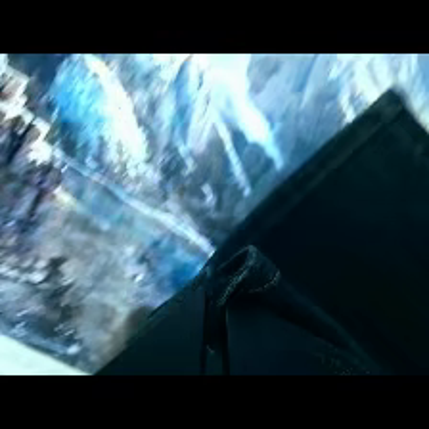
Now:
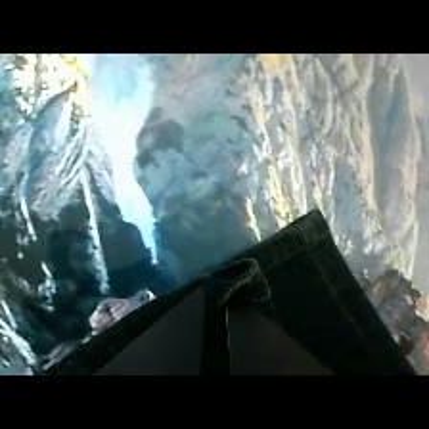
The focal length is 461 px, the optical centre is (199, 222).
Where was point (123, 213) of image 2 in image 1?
[247, 136]
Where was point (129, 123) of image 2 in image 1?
[235, 69]
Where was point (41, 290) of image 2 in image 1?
[204, 202]
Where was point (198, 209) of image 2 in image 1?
[302, 118]
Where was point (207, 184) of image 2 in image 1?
[305, 97]
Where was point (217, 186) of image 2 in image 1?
[313, 97]
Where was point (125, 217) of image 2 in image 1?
[249, 138]
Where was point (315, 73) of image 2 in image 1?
out of view
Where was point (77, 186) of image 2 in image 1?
[210, 125]
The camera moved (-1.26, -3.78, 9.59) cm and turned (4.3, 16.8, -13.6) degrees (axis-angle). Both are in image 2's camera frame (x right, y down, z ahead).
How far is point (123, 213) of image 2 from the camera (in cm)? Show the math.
Same point in image 1: (247, 136)
Lens distortion: small
With the camera's turn undone = (247, 136) rotated by (-4.3, -16.8, 13.6) degrees = (127, 168)
Shift in y = 168 - 213 = -45 px
Pixels from centre = 168 - 222 = -54 px
Depth = (focal length * move down - pixels from centre * move ahead) / shift = (461 * (-3.78) - (-54) * 9.59) / (-45) = (-1742.58 - (-517.86)) / (-45) = -1224.72 / (-45) = 27.2 cm
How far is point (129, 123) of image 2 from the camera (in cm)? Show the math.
Same point in image 1: (235, 69)
Lens distortion: small
With the camera's turn undone = (235, 69) rotated by (-4.3, -16.8, 13.6) degrees = (131, 102)
Shift in y = 102 - 123 = -21 px
Pixels from centre = 102 - 222 = -120 px
Depth = (focal length * move down - pixels from centre * move ahead) / shift = (461 * (-3.78) - (-120) * 9.59) / (-21) = (-1742.58 - (-1150.8)) / (-21) = -591.78 / (-21) = 28.2 cm
